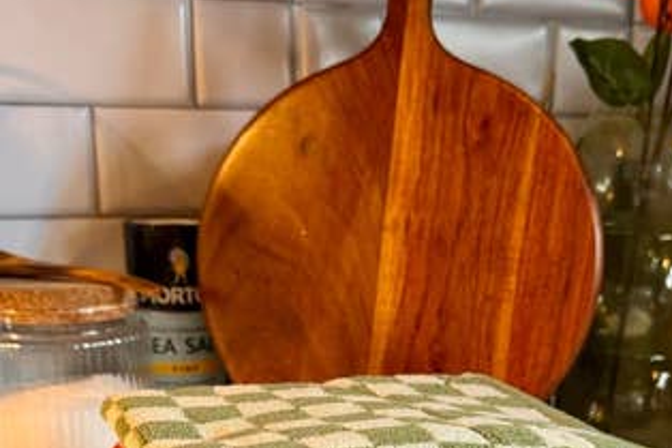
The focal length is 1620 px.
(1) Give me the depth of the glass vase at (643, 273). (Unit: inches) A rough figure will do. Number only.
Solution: 48
